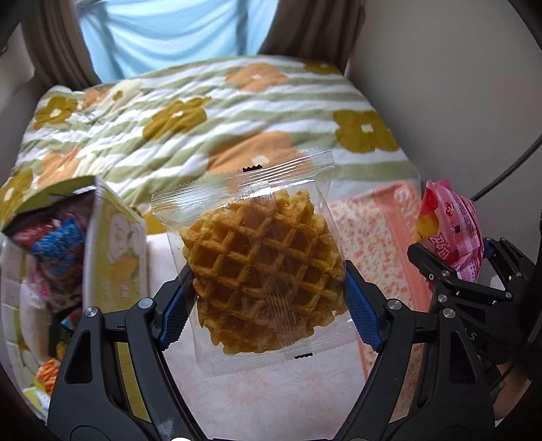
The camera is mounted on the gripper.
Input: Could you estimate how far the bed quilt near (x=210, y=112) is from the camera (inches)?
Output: 26.9 in or so.
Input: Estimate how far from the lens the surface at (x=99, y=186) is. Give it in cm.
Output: 15.4 cm.
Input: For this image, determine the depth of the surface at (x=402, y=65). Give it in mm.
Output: It's about 653 mm away.
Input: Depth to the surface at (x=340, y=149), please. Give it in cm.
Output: 63.3 cm, roughly.
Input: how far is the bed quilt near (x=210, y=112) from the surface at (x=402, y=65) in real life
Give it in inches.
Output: Around 34.9 in, point to point.
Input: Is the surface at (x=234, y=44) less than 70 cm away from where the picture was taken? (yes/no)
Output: No
